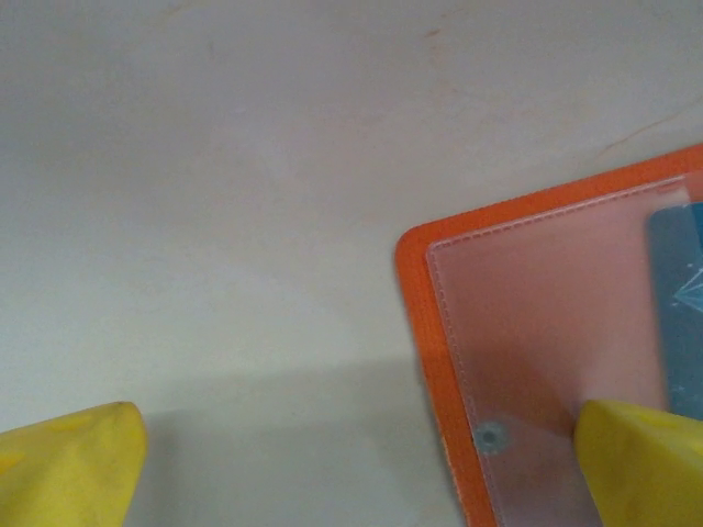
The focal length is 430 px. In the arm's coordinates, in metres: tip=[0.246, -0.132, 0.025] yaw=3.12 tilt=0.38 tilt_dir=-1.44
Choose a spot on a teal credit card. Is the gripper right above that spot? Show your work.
Teal credit card: at (674, 230)
Going straight down, the gripper lands at: (362, 403)
Gap right in the picture: about 0.069 m
Gap up in the picture: about 0.041 m
Picture right, in the arm's axes = (cos(yaw), sin(yaw)) = (cos(3.12), sin(3.12)) = (-1.000, 0.022)
Picture up, in the arm's axes = (-sin(yaw), cos(yaw)) = (-0.022, -1.000)
Move = gap right * picture right + gap up * picture up = 0.069 * (-1.000, 0.022) + 0.041 * (-0.022, -1.000) = (-0.070, -0.039) m
Target = tip + move = (0.246, -0.132) + (-0.070, -0.039) = (0.176, -0.171) m
Length of the move = sqrt((-0.070)^2 + (-0.039)^2) = 0.080 m
Lined up (within 0.02 m)? 0.080 >= 0.02, so no
